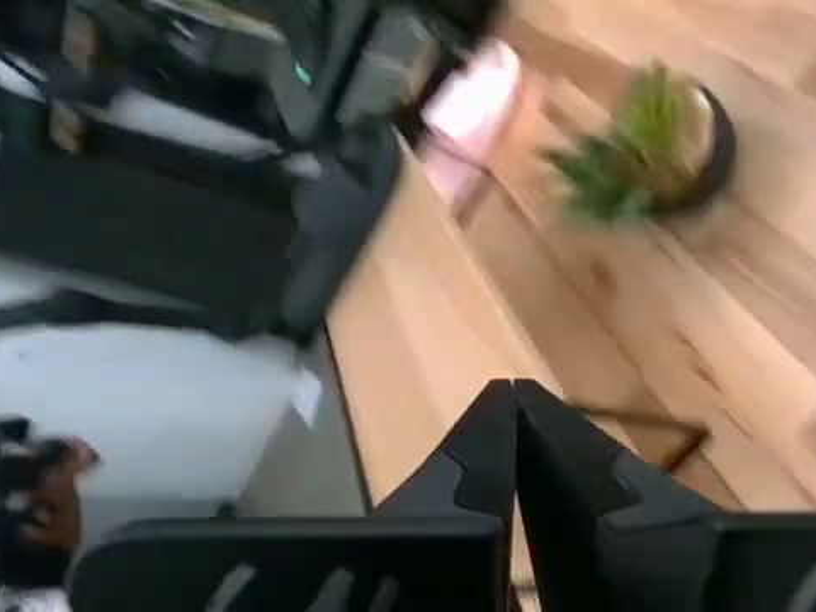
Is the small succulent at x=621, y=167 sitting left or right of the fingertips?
Right
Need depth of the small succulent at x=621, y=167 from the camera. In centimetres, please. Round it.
38 centimetres
